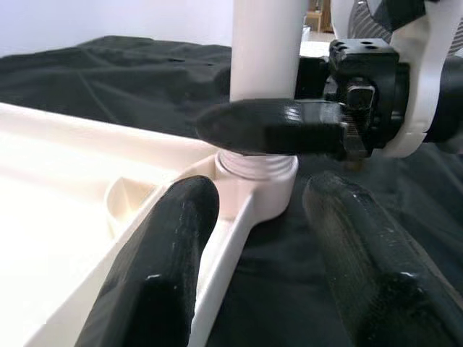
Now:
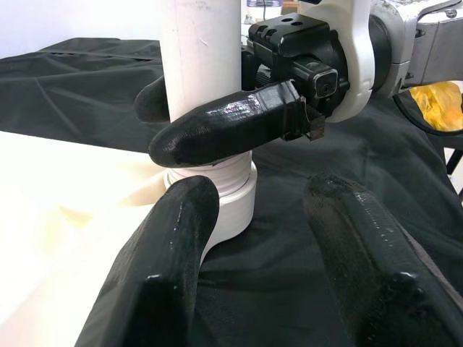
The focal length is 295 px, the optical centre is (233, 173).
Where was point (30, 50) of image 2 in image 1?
[69, 45]
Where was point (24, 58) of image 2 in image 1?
[66, 52]
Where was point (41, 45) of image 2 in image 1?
[78, 41]
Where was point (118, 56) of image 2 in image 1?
[153, 54]
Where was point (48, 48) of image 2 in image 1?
[85, 43]
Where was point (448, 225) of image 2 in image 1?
out of view
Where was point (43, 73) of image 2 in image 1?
[84, 67]
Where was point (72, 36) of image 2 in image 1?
[106, 34]
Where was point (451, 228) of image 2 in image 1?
out of view
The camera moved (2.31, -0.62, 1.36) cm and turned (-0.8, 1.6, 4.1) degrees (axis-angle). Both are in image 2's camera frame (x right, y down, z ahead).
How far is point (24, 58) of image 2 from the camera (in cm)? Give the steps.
Match in image 1: (66, 52)
Lens distortion: small
Without the rotation = (66, 52) rotated by (0.8, -1.6, -4.1) degrees = (45, 58)
Parallax in x = 45 - 24 = 21 px
Pixels from centre = 45 - 233 = -188 px
Depth = (focal length * move right - pixels from centre * move ahead) / parallax = (295 * 2.31 - (-188) * 1.36) / 21 = (681.45 - (-255.68)) / 21 = 937.13 / 21 = 44.6 cm
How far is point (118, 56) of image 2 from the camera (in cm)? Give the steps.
Match in image 1: (153, 54)
Lens distortion: small
Without the rotation = (153, 54) rotated by (0.8, -1.6, -4.1) degrees = (135, 55)
Parallax in x = 135 - 118 = 17 px
Pixels from centre = 135 - 233 = -98 px
Depth = (focal length * move right - pixels from centre * move ahead) / parallax = (295 * 2.31 - (-98) * 1.36) / 17 = (681.45 - (-133.28)) / 17 = 814.73 / 17 = 47.9 cm
